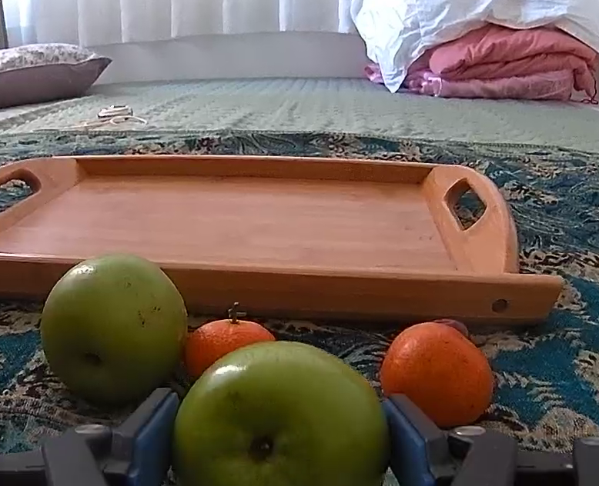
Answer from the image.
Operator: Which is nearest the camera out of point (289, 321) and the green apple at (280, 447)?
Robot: The green apple at (280, 447).
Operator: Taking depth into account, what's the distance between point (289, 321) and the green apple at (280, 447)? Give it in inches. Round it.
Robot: Approximately 6 in.
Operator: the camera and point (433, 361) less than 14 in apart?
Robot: Yes.
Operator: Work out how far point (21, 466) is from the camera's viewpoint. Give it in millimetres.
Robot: Approximately 85 mm.
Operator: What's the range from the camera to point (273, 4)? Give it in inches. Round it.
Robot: Approximately 68 in.
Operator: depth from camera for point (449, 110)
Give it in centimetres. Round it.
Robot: Approximately 116 cm.
